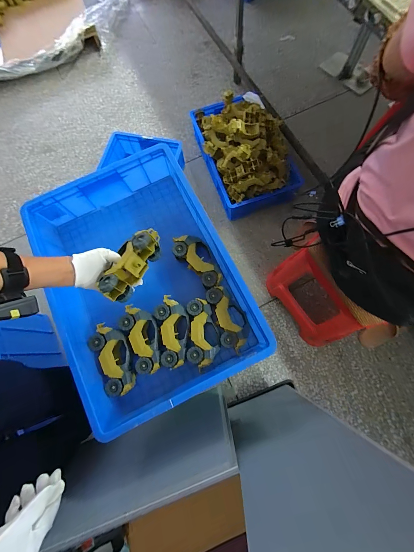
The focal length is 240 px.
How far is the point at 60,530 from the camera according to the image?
43.6 cm

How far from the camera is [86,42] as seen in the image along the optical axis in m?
1.56

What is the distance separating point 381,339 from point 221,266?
843 millimetres

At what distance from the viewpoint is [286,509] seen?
35.2cm

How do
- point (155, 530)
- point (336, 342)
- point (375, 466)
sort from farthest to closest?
point (336, 342), point (155, 530), point (375, 466)

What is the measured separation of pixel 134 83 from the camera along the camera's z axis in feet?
4.92

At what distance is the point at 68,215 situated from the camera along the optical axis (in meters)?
0.69

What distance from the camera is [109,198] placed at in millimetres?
685

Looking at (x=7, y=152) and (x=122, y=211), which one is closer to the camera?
(x=122, y=211)

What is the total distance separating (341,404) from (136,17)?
2684 mm

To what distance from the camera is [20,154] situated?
139.1 centimetres

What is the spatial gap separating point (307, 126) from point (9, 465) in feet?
5.94

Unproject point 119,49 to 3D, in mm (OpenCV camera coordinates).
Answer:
(-574, -1508, 1613)

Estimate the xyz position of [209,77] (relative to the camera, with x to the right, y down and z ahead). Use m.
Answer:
(0.018, -1.227, 1.478)

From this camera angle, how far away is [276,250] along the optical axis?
112.9cm

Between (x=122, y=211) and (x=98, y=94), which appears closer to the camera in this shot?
(x=122, y=211)

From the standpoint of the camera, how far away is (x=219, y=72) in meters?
1.47

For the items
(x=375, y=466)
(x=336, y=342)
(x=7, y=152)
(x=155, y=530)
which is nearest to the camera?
(x=375, y=466)

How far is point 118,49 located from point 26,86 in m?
0.63

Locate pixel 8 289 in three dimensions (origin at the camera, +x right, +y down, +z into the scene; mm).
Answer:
(-302, 21, 378)

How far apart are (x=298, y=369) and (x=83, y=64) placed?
217.0 centimetres

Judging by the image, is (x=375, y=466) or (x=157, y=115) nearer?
(x=375, y=466)

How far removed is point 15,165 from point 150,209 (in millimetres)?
1193
